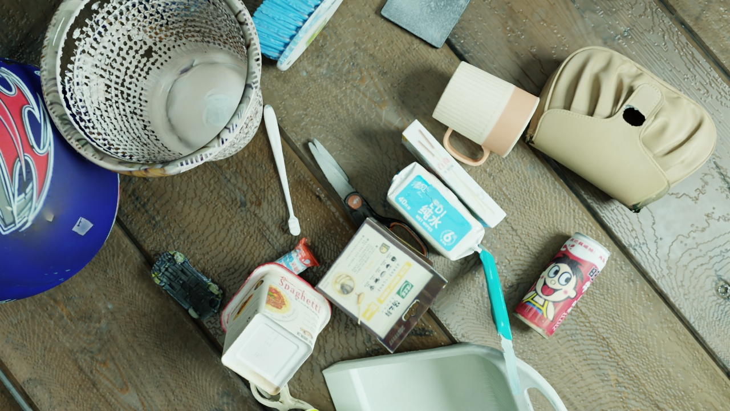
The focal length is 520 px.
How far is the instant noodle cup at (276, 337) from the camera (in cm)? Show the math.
Edge pixels: (303, 279), (239, 374)
Actual size across the line of sight ~ 13.7 cm
Apparent size = sqrt((303 - 239)**2 + (374 - 279)**2) = 115 px
Distance from the camera = focal length * actual size / apparent size = 520 * 13.7 / 115 = 61.9 cm
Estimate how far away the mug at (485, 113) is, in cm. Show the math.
Edge pixels: (500, 79), (458, 160)
Actual size across the line of sight ~ 11.7 cm
Apparent size = sqrt((500 - 458)**2 + (160 - 79)**2) = 91 px
Distance from the camera = focal length * actual size / apparent size = 520 * 11.7 / 91 = 66.9 cm
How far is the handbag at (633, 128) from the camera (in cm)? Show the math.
Edge pixels: (547, 80), (693, 173)
Actual size across the line of sight ~ 21.1 cm
Apparent size = sqrt((693 - 547)**2 + (173 - 80)**2) = 173 px
Distance from the camera = focal length * actual size / apparent size = 520 * 21.1 / 173 = 63.4 cm
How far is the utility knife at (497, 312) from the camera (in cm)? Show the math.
Edge pixels: (485, 248), (517, 395)
Actual size across the line of sight ~ 17.4 cm
Apparent size = sqrt((517 - 485)**2 + (395 - 248)**2) = 150 px
Distance from the camera = focal length * actual size / apparent size = 520 * 17.4 / 150 = 60.3 cm
